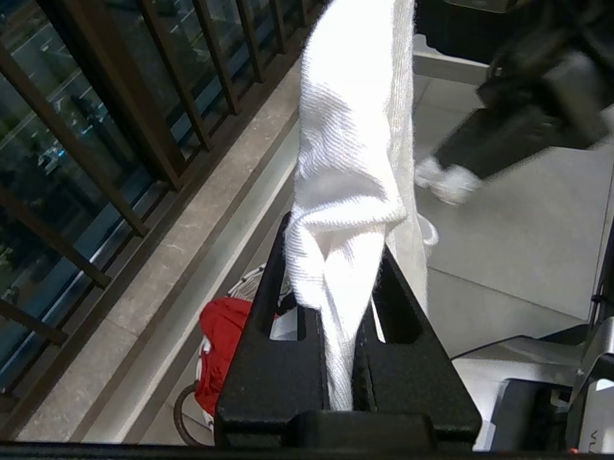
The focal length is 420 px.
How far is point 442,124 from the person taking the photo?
1387mm

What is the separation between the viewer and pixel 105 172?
2.603ft

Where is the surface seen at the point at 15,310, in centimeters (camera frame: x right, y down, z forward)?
(-48.7, 13.5, 66.9)

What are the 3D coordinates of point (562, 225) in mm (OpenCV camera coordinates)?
(694, -11, 1159)

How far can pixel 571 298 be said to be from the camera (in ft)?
3.442

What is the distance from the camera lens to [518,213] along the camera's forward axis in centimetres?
119.5

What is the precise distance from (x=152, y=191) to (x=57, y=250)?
10.19 inches

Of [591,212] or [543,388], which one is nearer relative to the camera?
[543,388]

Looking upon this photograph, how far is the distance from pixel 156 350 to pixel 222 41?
718 millimetres

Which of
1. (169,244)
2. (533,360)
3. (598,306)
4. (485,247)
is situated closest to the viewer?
(598,306)

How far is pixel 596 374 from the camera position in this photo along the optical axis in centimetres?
53.6

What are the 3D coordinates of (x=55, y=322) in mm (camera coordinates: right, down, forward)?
(-488, 180, 782)

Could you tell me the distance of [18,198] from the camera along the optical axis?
2.118ft

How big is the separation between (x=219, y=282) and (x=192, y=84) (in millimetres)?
494

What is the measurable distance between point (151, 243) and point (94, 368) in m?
0.277

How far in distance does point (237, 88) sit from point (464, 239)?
734 millimetres

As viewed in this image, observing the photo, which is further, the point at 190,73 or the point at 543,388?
the point at 190,73

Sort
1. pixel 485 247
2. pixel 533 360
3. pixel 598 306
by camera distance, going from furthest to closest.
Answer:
pixel 485 247, pixel 533 360, pixel 598 306

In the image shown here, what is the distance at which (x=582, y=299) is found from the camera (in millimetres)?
1046

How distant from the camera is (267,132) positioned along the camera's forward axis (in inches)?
42.62

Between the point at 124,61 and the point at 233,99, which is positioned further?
the point at 233,99

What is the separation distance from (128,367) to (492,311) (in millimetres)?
858

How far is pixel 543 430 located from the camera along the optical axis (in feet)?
2.187
